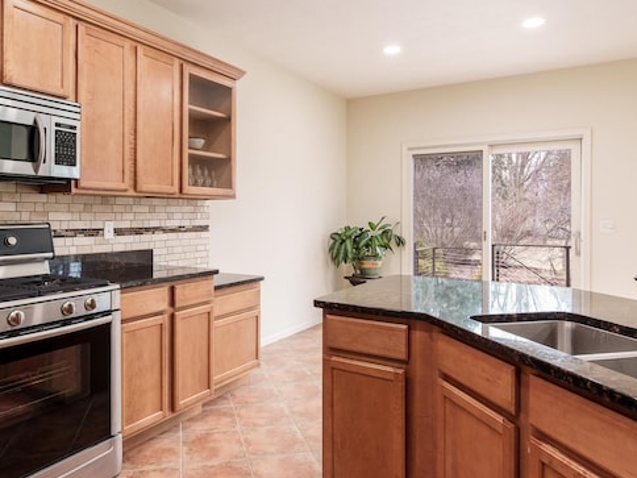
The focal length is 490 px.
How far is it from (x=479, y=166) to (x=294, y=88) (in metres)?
2.23

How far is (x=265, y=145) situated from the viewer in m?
4.69

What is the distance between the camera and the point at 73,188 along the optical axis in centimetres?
255

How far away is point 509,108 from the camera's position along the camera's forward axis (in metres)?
5.36

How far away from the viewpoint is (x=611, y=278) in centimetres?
503

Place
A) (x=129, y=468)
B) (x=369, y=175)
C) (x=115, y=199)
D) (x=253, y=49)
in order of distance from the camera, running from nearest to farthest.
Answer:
1. (x=129, y=468)
2. (x=115, y=199)
3. (x=253, y=49)
4. (x=369, y=175)

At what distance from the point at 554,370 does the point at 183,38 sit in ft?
11.3

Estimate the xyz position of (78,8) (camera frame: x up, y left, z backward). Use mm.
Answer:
(1204, 1257, -2467)

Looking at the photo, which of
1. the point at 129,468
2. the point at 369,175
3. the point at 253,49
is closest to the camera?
the point at 129,468

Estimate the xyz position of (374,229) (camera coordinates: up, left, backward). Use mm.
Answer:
(112, -649, -5888)

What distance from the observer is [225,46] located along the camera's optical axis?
4137mm

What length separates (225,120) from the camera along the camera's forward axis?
3.65m

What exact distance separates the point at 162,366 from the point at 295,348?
2.17 meters

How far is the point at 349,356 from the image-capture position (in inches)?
81.6

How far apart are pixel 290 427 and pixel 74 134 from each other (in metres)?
2.09

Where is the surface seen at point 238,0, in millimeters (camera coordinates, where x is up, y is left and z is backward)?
(1663, 558, -3368)

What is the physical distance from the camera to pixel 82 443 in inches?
87.8

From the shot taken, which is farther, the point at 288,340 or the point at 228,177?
the point at 288,340

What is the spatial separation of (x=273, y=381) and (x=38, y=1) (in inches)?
115

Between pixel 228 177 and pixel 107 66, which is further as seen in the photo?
pixel 228 177

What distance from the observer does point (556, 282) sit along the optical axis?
17.5 feet

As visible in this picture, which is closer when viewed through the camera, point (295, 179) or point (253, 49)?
point (253, 49)

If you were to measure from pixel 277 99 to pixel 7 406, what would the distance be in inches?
145
